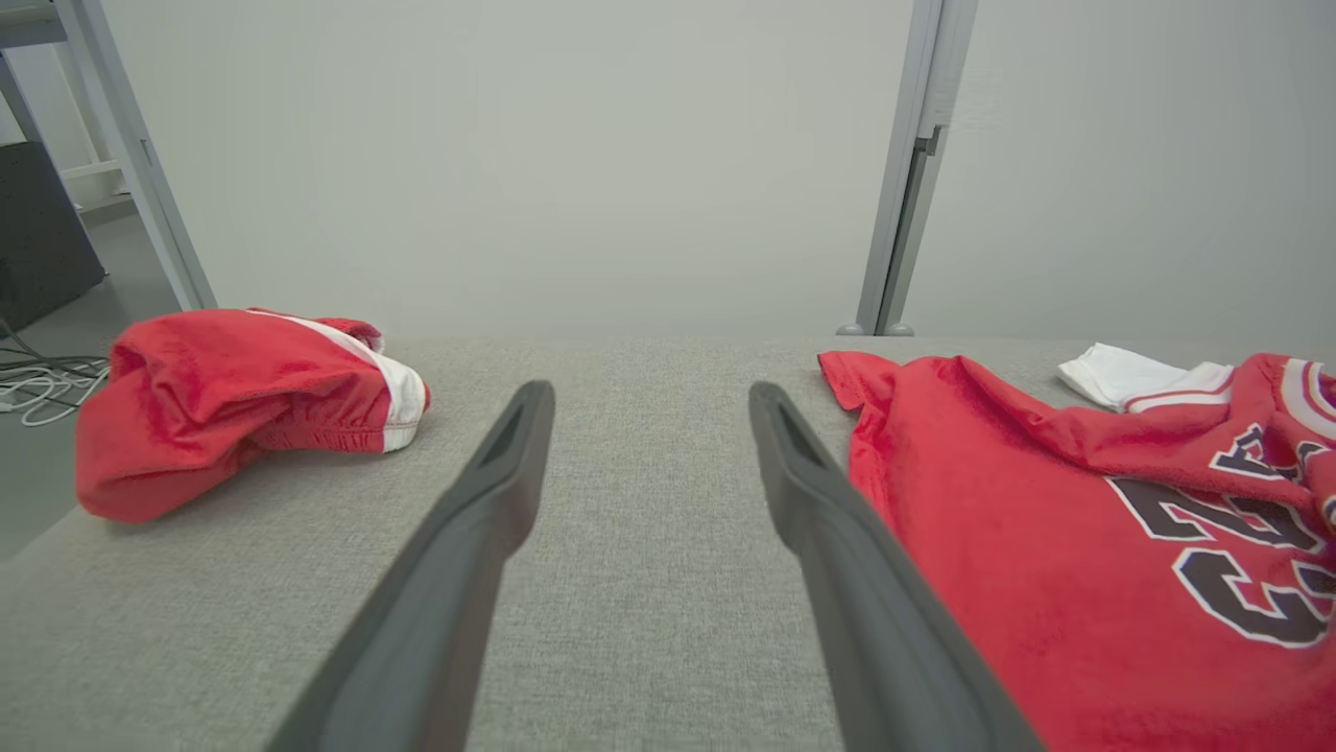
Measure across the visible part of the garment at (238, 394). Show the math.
Real size ≈ 8.4 cm
Opposite edges: (214, 309), (257, 458)
Size in the image = sqrt((257 - 214)^2 + (458 - 309)^2) = 155 px
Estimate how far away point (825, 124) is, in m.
0.592
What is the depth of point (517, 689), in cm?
17.9
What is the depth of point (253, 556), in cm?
23.2
